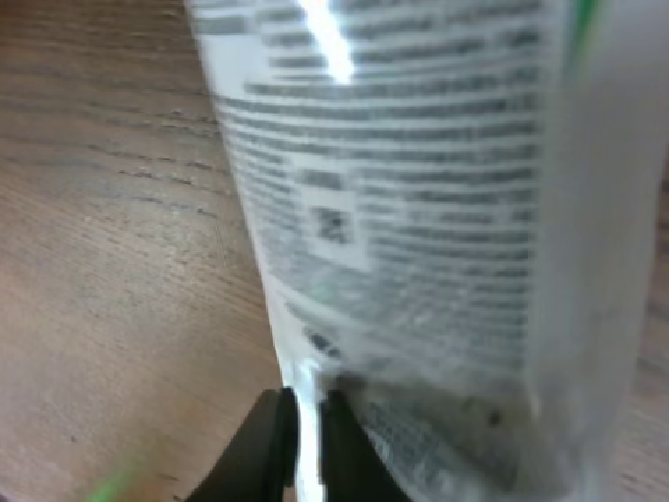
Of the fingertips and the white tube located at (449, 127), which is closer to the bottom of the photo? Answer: The fingertips
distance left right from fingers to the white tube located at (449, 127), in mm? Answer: Right by 21 mm
